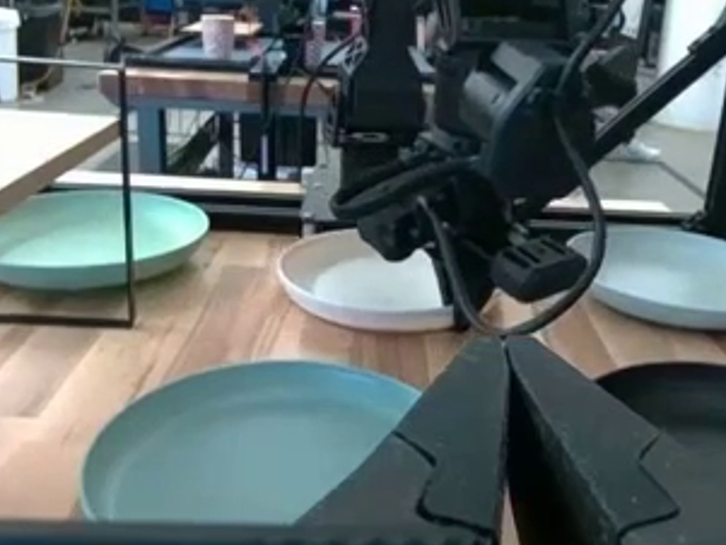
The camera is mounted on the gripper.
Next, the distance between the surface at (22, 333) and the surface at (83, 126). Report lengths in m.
0.163 m or so.
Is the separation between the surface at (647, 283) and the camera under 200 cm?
yes
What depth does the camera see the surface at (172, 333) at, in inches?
It's about 22.3 in away.
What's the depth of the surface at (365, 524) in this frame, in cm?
It's 5.9 cm away.
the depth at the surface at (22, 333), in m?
I'd estimate 0.558 m.
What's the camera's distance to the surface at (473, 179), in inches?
Estimated at 18.7 in.
